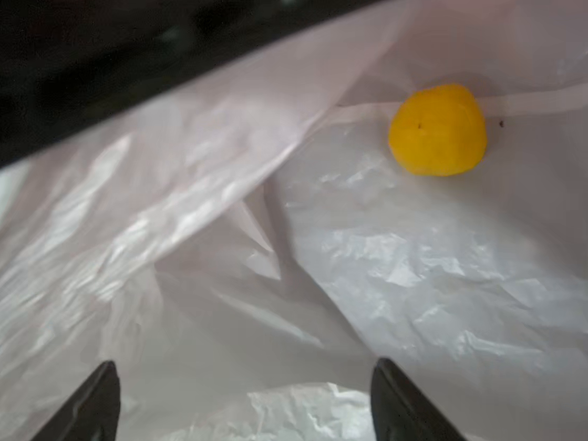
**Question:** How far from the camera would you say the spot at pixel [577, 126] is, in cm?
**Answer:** approximately 22.5 centimeters

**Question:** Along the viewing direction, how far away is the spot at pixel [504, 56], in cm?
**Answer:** approximately 24.4 centimeters

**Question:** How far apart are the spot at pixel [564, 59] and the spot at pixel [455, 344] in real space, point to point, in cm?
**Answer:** approximately 17.3 centimeters

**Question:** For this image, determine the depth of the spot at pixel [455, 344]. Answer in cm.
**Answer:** approximately 24.3 centimeters

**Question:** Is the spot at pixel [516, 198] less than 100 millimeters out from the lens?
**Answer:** no

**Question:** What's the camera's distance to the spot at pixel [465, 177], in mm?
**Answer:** approximately 249 millimeters

